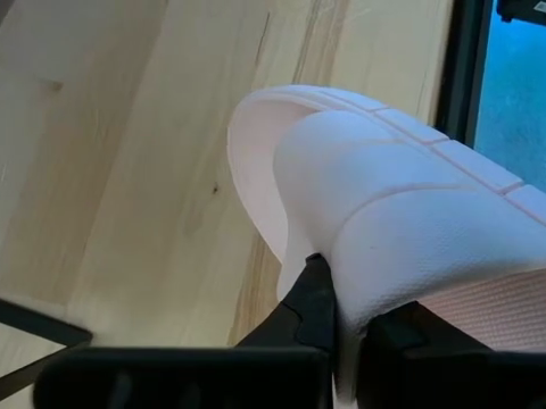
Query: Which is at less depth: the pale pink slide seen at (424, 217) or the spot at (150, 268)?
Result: The pale pink slide seen at (424, 217) sits closer.
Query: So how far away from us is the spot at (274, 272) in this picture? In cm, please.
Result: That's 22.0 cm.
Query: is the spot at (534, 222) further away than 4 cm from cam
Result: Yes
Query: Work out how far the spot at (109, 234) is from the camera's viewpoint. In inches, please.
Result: I'd say 8.7 in.
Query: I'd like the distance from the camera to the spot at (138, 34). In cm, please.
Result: Depth: 24.7 cm.
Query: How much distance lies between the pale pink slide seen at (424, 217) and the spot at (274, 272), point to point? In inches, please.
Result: Best guess: 5.6 in.
